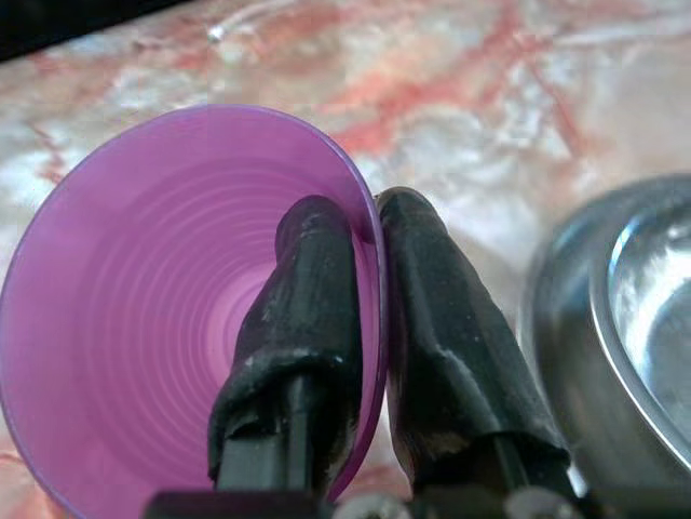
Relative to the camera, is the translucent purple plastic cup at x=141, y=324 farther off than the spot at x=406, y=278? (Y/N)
Y
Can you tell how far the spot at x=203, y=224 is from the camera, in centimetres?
Looks like 14.1 cm.
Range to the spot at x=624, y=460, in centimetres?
It's 12.3 cm away.
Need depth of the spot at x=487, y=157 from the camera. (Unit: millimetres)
Close to 280 mm.
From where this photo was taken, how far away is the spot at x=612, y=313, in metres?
That's 0.139 m.
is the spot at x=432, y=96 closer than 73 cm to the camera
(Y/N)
Y
